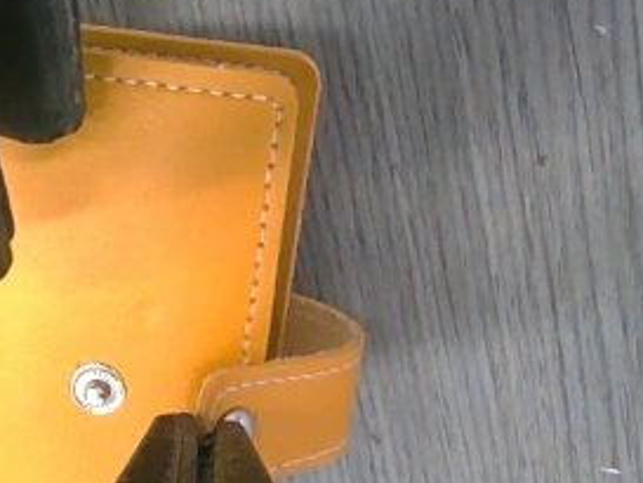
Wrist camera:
Q: Which lies at the greater depth: the spot at pixel (305, 12) or the spot at pixel (210, 420)?
A: the spot at pixel (305, 12)
Q: Compute the depth of the spot at pixel (460, 17) in camera coordinates.
A: 165 mm
Q: What distance is the spot at pixel (467, 100) from the camera at?
A: 169 mm
Q: From where this photo was taken, how far away is the spot at pixel (8, 434)?
A: 155 mm
Q: What is the distance between the camera and the spot at pixel (288, 5)?
A: 164 mm
Q: How far is it from the spot at pixel (460, 17) over to the spot at pixel (210, 420)?
A: 74 mm
Q: From the camera, how far is the spot at pixel (262, 1)?
A: 164 mm
